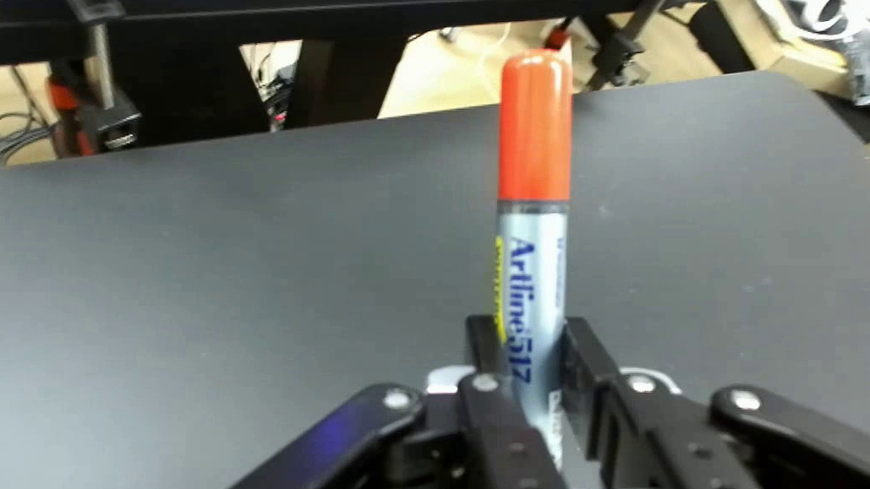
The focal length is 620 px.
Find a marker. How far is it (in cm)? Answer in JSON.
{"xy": [538, 79], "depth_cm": 14.9}
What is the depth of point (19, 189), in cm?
32.3
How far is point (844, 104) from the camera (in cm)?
145.0
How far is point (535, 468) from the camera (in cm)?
9.4
